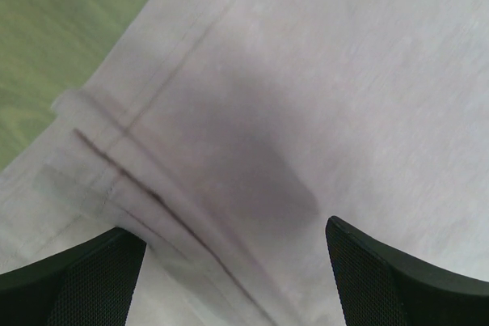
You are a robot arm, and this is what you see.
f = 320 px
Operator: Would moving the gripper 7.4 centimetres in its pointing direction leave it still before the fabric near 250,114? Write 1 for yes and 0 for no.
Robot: 0
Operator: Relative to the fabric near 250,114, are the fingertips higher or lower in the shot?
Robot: lower
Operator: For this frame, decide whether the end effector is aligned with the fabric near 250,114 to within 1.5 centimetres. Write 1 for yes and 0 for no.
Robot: 0
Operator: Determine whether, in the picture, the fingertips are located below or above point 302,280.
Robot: above
